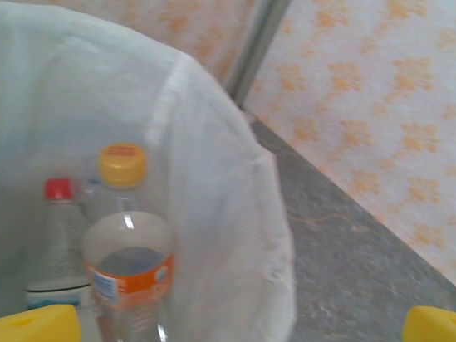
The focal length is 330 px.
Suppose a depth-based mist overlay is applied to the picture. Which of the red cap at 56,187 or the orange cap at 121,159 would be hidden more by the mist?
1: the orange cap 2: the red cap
2: the red cap
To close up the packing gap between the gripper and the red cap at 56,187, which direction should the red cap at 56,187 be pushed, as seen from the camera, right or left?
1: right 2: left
1: right
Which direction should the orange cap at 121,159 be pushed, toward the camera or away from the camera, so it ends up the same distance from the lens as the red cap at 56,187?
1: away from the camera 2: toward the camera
1: away from the camera
